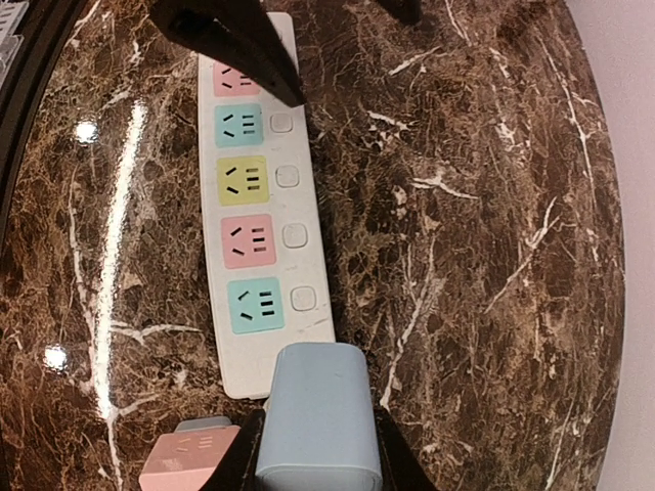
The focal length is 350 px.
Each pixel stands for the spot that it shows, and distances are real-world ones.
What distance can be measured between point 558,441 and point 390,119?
0.404 meters

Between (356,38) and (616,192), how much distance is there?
0.416 m

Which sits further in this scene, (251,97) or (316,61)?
(316,61)

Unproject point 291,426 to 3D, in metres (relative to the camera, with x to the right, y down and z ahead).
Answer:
(-0.006, 0.040, 0.071)

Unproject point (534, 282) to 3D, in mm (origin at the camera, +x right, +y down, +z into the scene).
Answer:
(222, 37, 311)

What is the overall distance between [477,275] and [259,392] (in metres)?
0.211

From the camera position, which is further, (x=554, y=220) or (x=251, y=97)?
(x=554, y=220)

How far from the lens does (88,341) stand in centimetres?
21.8

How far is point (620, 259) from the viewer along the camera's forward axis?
35.7cm

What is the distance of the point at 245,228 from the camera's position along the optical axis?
22.6 cm

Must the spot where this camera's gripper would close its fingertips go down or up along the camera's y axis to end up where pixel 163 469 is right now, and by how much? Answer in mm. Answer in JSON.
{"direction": "down", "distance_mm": 66}

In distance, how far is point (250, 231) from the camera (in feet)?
0.742

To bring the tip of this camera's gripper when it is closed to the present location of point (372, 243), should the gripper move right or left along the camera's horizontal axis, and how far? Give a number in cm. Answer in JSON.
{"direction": "right", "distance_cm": 4.2}

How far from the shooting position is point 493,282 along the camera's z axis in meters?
0.299

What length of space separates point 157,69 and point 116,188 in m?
0.111

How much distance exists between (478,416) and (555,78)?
1.447ft

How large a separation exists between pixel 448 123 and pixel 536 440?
13.81 inches

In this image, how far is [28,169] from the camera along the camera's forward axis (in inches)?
8.64

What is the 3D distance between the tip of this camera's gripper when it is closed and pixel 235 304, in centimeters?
13.5

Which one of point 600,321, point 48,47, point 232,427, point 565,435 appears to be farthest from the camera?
point 600,321

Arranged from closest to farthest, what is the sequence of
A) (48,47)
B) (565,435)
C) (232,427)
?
(232,427) < (48,47) < (565,435)

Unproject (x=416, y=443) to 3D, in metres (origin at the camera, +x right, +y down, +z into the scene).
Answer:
(0.085, 0.170, 0.263)

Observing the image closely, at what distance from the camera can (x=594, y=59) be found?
1.378 feet

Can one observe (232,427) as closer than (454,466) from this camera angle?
Yes

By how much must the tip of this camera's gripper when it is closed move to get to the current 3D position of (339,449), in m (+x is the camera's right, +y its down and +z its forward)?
(0.004, -0.009, -0.028)

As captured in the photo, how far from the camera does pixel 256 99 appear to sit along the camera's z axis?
23.9cm

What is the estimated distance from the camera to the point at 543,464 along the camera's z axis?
0.291m
